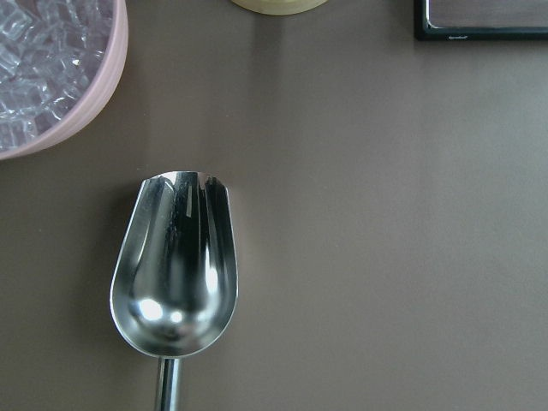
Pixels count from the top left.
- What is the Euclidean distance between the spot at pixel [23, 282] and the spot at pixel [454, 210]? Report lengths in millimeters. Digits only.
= 381
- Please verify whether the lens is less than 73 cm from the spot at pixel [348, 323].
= yes
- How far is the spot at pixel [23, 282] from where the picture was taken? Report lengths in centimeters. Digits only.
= 34.1
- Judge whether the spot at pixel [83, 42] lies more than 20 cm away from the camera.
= yes
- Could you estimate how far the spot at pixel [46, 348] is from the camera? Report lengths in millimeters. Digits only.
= 343
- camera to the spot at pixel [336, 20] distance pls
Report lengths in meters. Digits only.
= 0.345
